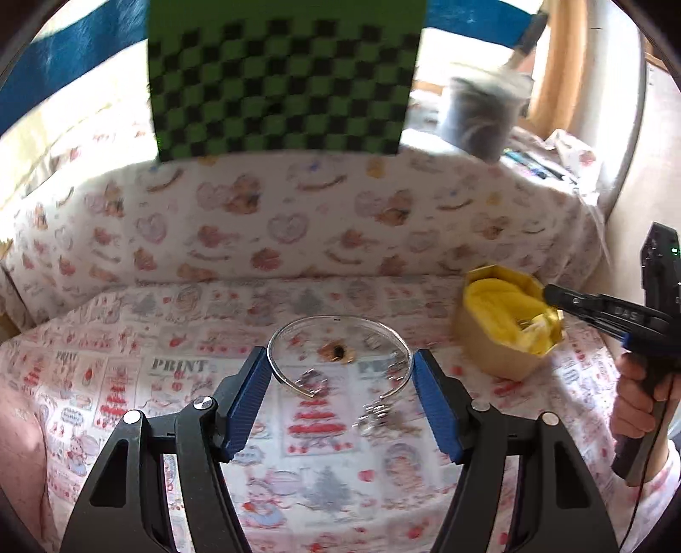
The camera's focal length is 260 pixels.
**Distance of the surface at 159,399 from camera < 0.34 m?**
Yep.

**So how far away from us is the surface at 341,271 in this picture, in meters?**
Its depth is about 0.272 m.

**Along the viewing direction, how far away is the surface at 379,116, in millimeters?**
Close to 143 mm.

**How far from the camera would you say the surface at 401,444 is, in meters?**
0.159 m.

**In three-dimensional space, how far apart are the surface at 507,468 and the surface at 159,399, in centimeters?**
I get 27.9 cm.

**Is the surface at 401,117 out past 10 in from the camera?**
Nope.

